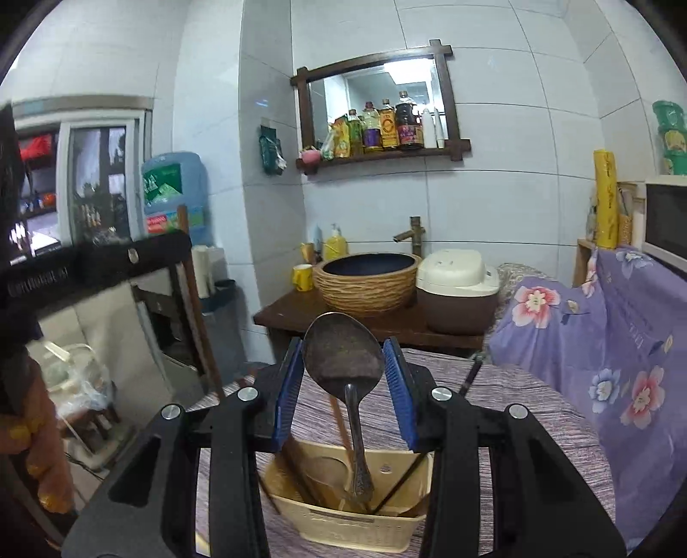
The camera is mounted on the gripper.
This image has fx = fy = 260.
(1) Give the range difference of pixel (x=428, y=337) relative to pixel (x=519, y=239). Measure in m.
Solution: Approx. -0.232 metres.
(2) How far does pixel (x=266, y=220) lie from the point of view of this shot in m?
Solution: Approx. 1.011 metres.
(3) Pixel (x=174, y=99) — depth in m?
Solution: Approx. 0.908 metres.
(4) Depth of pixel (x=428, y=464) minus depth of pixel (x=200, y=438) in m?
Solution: Approx. 0.112 metres.
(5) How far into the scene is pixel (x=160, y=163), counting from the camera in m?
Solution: Approx. 0.722 metres.
